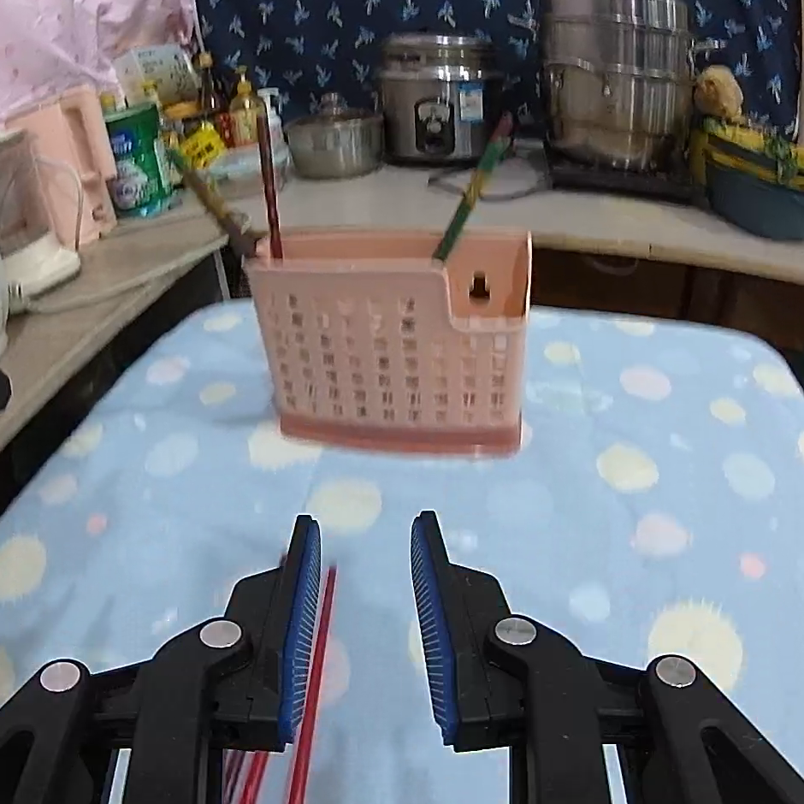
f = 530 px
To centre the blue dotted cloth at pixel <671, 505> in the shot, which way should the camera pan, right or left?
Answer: Right.
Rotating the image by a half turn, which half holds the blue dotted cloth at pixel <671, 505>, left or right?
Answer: Left.
